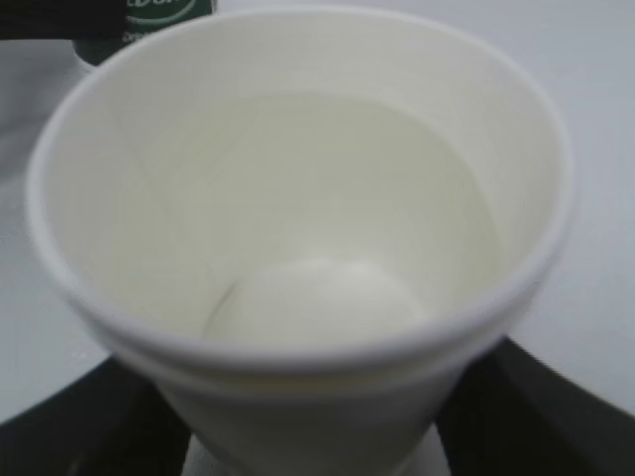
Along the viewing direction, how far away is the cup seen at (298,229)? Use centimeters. 14.3 centimeters
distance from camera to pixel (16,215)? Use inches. 6.9 inches
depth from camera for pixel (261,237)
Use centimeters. 14.1 centimeters
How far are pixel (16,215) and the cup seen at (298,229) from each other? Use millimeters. 108 millimeters
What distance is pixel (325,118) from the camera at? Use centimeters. 11.6 centimeters
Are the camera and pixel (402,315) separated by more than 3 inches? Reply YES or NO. YES
